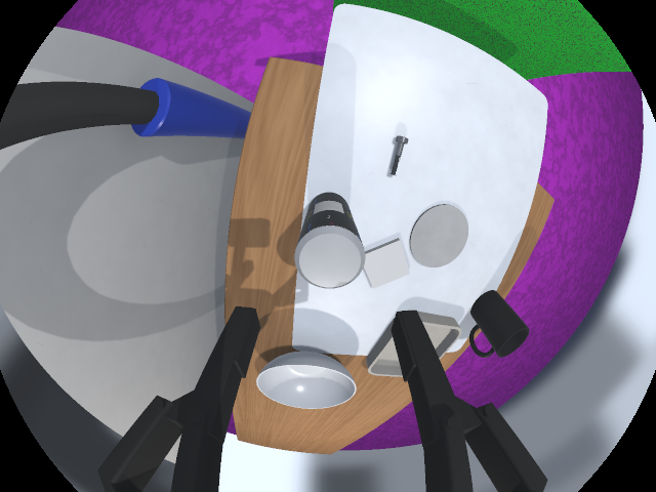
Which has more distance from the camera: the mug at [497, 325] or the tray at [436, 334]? tray
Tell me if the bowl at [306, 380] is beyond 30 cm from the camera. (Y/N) Y.
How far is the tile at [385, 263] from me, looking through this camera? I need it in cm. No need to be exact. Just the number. 30
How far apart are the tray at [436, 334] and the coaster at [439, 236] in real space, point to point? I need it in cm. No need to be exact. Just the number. 22
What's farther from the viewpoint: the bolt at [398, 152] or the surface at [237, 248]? surface at [237, 248]
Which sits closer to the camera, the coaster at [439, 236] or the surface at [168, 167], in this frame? coaster at [439, 236]
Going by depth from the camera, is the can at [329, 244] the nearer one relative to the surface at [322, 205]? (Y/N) Y.
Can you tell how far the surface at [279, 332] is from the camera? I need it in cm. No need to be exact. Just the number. 37
